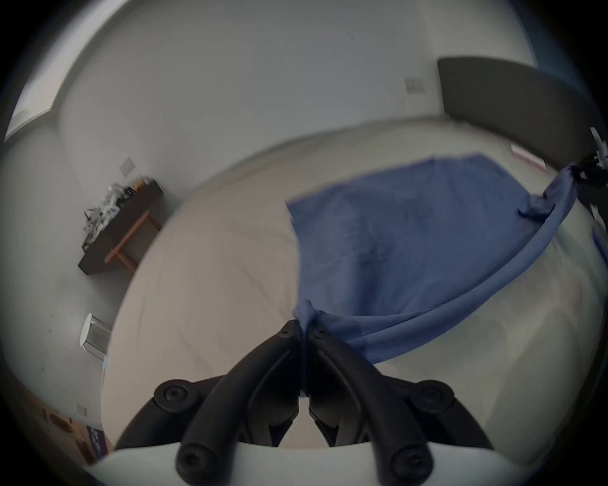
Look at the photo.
Q: At what distance from the camera does the spot at pixel (332,149) appear?
[a] 26.9 inches [b] 57.3 inches [c] 12.7 inches
A: a
Q: If you measured straight from the spot at pixel (332,149) to the spot at pixel (262,239) with a ruler, what would you get?
[a] 189.9 inches [b] 43.4 inches [c] 20.8 inches [d] 90.8 inches
A: c
Q: Need depth of the spot at pixel (200,246) from the camera.
[a] 88.1 inches [b] 52.7 inches [c] 31.5 inches [d] 18.9 inches
A: d
Q: What's the distance between the spot at pixel (200,246) and the spot at pixel (220,236)?
[a] 6.3 inches [b] 3.1 inches
A: b
Q: Which one's further back, the spot at pixel (220,236) or the spot at pixel (262,239)?
[a] the spot at pixel (262,239) [b] the spot at pixel (220,236)
A: b
Q: Is the spot at pixel (182,353) more in the foreground than the spot at pixel (343,115)?
[a] No [b] Yes
A: b
Q: How far away from the viewer does the spot at pixel (284,131) sit?
[a] 39.2 inches [b] 18.0 inches
A: a
Q: how far away is the spot at pixel (182,353) from the spot at pixel (284,131)
[a] 122.4 inches [b] 47.0 inches [c] 75.8 inches [d] 197.4 inches
A: b
